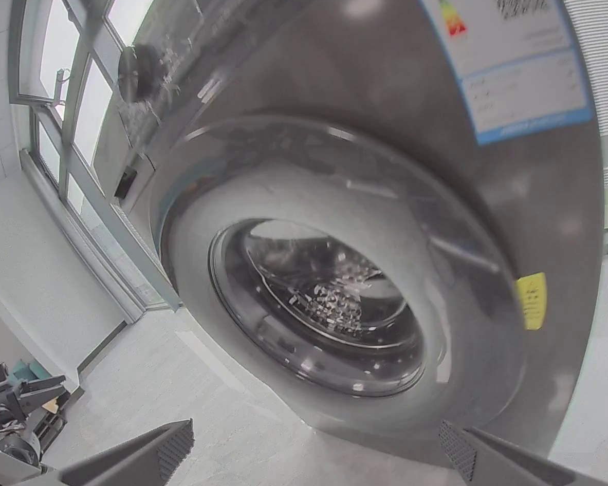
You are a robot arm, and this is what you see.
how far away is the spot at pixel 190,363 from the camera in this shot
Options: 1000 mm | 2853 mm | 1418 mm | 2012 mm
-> 1418 mm
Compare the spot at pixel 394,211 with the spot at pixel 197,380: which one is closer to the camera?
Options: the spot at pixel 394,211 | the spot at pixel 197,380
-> the spot at pixel 394,211
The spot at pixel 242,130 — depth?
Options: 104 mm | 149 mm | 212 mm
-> 212 mm
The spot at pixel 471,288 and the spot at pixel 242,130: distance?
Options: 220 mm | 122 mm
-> 220 mm
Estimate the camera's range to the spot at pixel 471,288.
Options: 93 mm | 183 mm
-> 183 mm
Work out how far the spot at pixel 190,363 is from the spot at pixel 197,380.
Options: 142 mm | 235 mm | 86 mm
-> 235 mm
